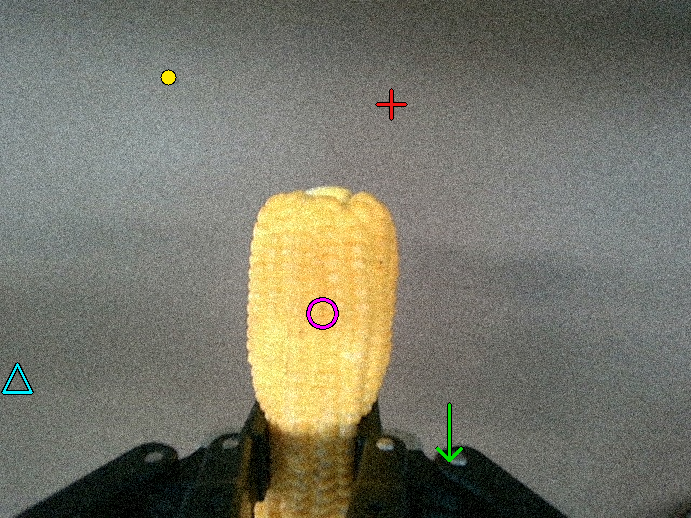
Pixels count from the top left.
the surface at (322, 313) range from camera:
0.12 metres.
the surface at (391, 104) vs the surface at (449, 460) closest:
The surface at (449, 460).
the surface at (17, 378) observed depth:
0.42 metres.
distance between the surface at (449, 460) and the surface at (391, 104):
0.32 metres.
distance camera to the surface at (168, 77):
0.37 metres.
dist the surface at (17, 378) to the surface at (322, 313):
0.45 metres.
